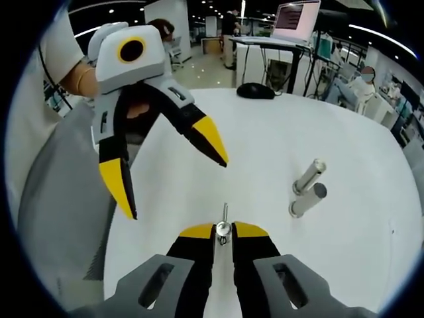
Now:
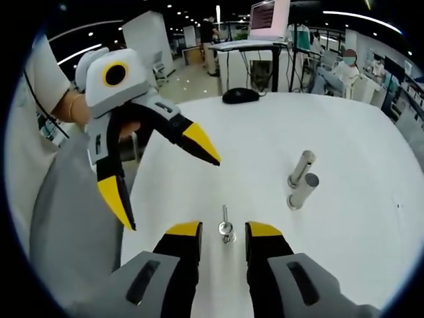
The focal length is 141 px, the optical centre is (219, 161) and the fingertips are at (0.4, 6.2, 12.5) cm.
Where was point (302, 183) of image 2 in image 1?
[310, 192]
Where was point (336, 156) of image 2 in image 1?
[343, 169]
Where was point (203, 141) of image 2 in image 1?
[213, 138]
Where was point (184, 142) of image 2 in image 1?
[192, 135]
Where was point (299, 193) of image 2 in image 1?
[304, 201]
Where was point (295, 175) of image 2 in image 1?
[302, 181]
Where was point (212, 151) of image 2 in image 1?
[221, 150]
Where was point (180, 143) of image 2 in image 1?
[188, 135]
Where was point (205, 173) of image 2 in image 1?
[209, 168]
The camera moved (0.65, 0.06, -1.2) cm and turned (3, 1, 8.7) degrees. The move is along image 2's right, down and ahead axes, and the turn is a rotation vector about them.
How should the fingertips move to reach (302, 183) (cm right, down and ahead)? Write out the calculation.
Match in image 1: (310, 192)
Lens distortion: too large to triangulate
Depth ≈ 13.9 cm
Right of the camera ≈ 9.5 cm
Down from the camera ≈ 2.5 cm
From the fingertips = (right, down, depth) − fingertips = (9.5, 2.5, 13.9) − (0.4, 6.2, 12.5) = (9.1, -3.7, 1.4) cm
If I closed now, would that point be between the fingertips? no
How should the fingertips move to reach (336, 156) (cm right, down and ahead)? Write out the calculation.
Match in image 1: (343, 169)
Lens distortion: too large to triangulate
Depth ≈ 21.9 cm
Right of the camera ≈ 24.5 cm
Down from the camera ≈ -0.9 cm
From the fingertips = (right, down, depth) − fingertips = (24.5, -0.9, 21.9) − (0.4, 6.2, 12.5) = (24.1, -7.1, 9.4) cm
If I closed now, would that point be between the fingertips? no
